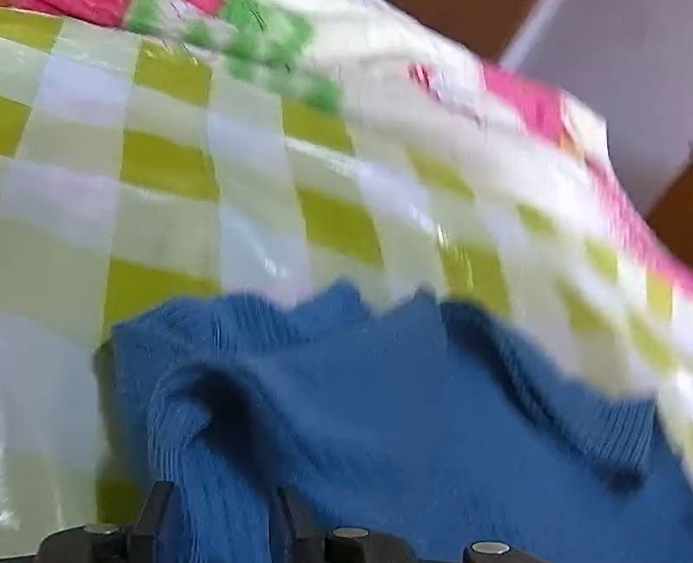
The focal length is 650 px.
Along the viewing direction, how far away is the small blue knitted sweater located at 405,432?
25.8 cm
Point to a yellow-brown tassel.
yellow-brown tassel not found
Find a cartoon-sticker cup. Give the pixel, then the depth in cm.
not in frame
depth check: pixel 177,252 beyond pixel 439,457?
yep
